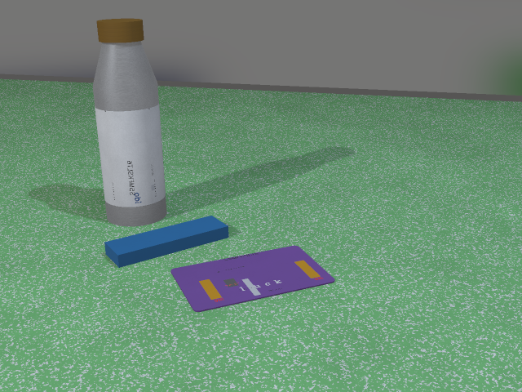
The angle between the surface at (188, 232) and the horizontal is 1°.
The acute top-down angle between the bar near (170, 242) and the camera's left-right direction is 33°.
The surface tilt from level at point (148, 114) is 90°.
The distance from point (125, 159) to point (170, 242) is 0.070 metres.
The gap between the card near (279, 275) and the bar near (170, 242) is 0.021 metres.
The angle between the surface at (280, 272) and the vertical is 90°.
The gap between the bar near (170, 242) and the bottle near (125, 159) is 0.029 metres.
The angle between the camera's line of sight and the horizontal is 21°.
